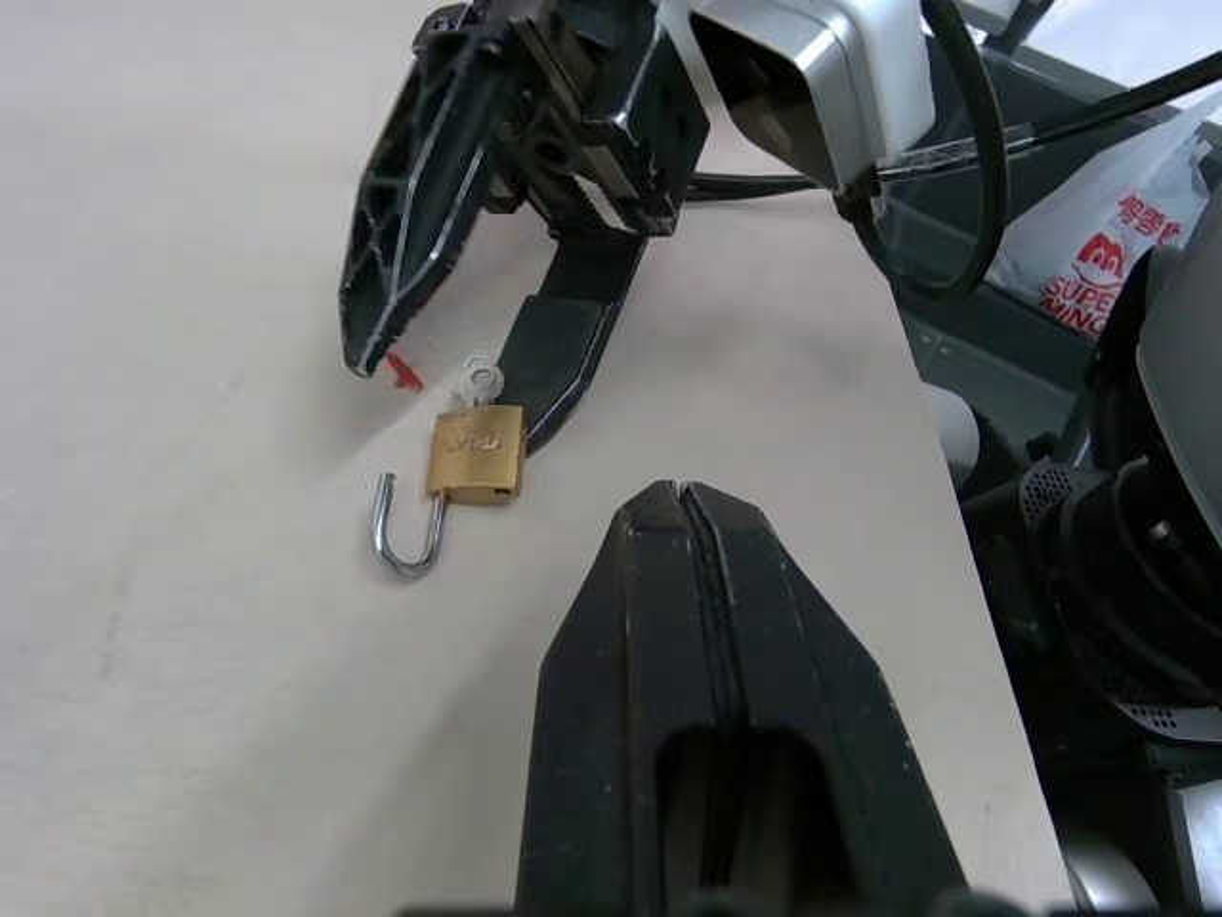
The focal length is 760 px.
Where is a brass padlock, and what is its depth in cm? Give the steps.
Location: (478, 459)
Opposite edges: (476, 407), (476, 503)
Size in pixels = 503 - 407 = 96 px
Physical size ≈ 2.5 cm
Depth = focal length · physical size / size in pixels = 760 · 2.5 / 96 = 19.8 cm
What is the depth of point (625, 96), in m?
0.16
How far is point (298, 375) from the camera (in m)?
0.20
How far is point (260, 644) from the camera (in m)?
0.16
